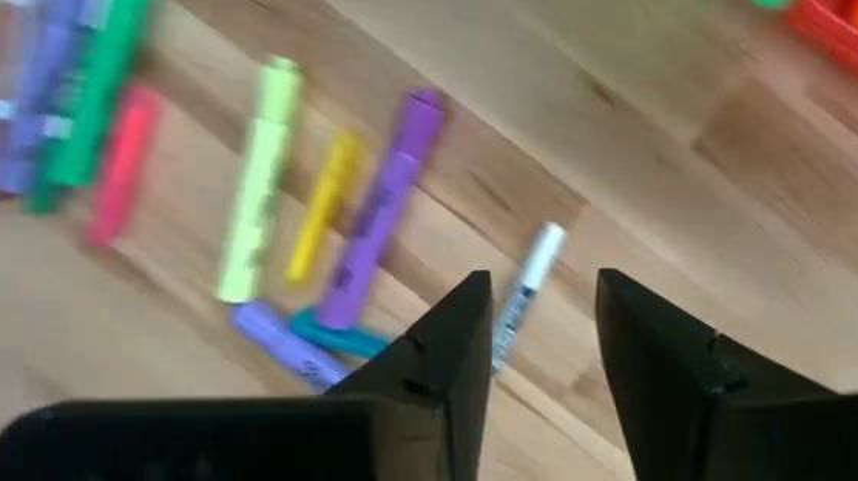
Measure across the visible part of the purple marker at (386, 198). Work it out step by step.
Actual size ≈ 12.3 cm
Edge pixels: (330, 327), (433, 90)
Size in the image = √((433 − 330)² + (327 − 90)²) = 258 px
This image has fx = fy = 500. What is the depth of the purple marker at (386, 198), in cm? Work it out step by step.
Depth = focal length × actual size / size in the image = 500 × 12.3 / 258 = 23.8 cm
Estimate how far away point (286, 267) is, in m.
0.256
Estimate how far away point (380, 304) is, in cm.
25.2
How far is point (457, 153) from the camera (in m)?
0.232
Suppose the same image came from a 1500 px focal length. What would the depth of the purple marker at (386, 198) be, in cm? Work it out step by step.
Depth = focal length × actual size / size in the image = 1500 × 12.3 / 258 = 71.5 cm
